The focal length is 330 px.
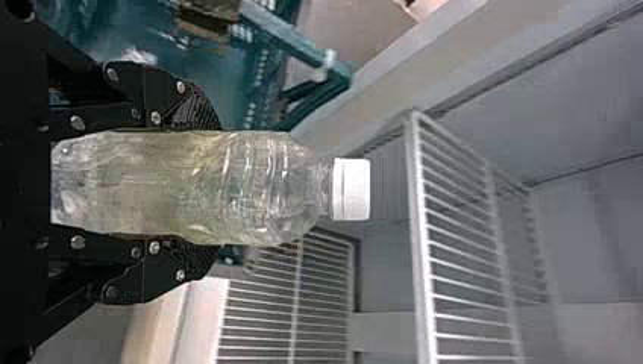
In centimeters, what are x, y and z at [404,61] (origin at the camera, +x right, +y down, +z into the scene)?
(7.9, -12.1, 33.4)

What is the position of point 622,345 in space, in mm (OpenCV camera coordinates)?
(384, 214, 425)

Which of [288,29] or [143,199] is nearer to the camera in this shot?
[143,199]

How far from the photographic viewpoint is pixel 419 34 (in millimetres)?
325

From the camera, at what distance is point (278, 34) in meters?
0.191

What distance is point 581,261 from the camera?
0.497 metres

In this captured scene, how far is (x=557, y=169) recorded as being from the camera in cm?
50.8

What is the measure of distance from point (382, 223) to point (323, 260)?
17.3 centimetres

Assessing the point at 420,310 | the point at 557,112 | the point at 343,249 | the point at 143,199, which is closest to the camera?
the point at 143,199

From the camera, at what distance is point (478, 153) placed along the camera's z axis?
464 millimetres

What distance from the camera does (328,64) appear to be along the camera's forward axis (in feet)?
0.685

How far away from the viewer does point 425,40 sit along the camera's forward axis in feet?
1.042

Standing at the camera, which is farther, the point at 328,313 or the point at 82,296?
the point at 328,313

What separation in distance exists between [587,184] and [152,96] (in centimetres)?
62.3

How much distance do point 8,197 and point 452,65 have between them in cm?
34.8

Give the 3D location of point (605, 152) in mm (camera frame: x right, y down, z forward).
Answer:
(391, -39, 457)

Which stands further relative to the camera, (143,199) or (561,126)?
(561,126)

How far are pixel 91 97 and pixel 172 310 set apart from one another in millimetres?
578

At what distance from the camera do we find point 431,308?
0.944 ft

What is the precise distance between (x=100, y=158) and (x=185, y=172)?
39mm

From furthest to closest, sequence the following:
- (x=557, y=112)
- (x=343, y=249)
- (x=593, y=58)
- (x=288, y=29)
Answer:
(x=343, y=249)
(x=557, y=112)
(x=593, y=58)
(x=288, y=29)

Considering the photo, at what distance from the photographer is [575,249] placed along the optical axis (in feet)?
1.663

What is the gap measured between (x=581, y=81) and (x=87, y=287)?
1.454 ft
